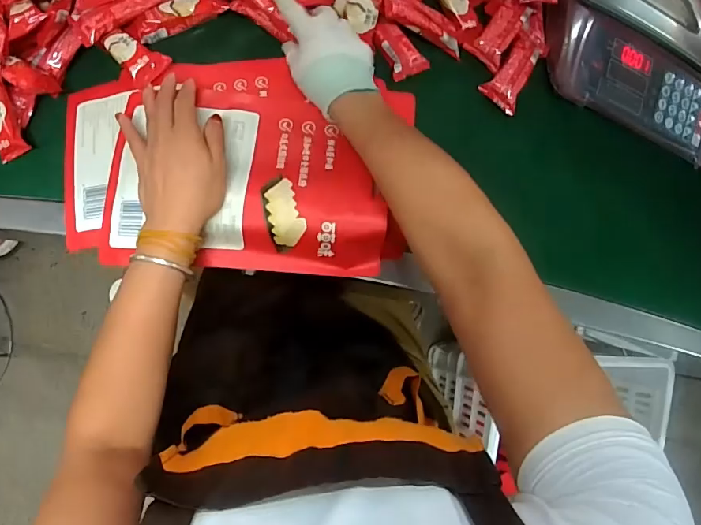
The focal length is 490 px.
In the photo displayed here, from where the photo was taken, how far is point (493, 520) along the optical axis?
0.222 meters

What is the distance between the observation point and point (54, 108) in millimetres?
489

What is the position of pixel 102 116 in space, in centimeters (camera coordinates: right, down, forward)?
(-27.0, -17.6, 48.5)

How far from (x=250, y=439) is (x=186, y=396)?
0.740ft

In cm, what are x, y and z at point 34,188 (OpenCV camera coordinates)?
(-35.6, -9.7, 47.2)

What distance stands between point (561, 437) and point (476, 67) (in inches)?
18.52

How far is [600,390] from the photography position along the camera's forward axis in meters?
0.277

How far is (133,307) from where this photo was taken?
0.373 meters

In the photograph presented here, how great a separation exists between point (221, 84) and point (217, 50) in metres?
0.062

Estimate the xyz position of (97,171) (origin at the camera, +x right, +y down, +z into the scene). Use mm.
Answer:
(-271, -108, 476)

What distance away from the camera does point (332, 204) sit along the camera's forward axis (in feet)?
1.499

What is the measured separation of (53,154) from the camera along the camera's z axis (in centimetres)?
48.4

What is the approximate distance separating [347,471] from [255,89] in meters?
0.422

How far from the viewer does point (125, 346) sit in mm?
362

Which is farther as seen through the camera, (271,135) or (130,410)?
(271,135)

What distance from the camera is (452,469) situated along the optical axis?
0.256 metres

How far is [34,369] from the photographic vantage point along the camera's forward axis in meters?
0.992

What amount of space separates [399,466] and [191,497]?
0.122 meters

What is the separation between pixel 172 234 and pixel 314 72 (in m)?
0.216
